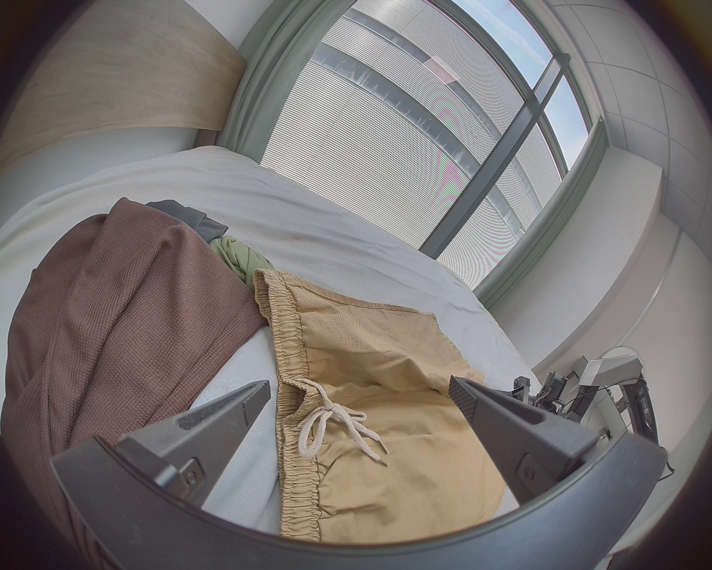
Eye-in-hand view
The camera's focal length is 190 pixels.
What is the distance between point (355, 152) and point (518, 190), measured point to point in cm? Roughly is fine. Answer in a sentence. The actual distance between point (355, 152) and point (518, 190) is close to 136 cm.
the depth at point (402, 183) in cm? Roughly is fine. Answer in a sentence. Point (402, 183) is at a depth of 119 cm.
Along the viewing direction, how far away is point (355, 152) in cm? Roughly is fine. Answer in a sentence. Point (355, 152) has a depth from the camera of 102 cm.
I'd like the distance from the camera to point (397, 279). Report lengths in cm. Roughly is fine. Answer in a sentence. The distance from the camera to point (397, 279) is 61 cm.
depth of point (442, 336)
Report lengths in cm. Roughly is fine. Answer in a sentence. In camera coordinates, point (442, 336) has a depth of 47 cm.
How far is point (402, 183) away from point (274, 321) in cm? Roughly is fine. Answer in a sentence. The segment joining point (402, 183) and point (274, 321) has a length of 131 cm.
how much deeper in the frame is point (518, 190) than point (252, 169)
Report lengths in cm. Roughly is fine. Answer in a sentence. The distance from the camera to point (518, 190) exceeds that to point (252, 169) by 47 cm.
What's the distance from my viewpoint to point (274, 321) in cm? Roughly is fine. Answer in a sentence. The depth of point (274, 321) is 18 cm.
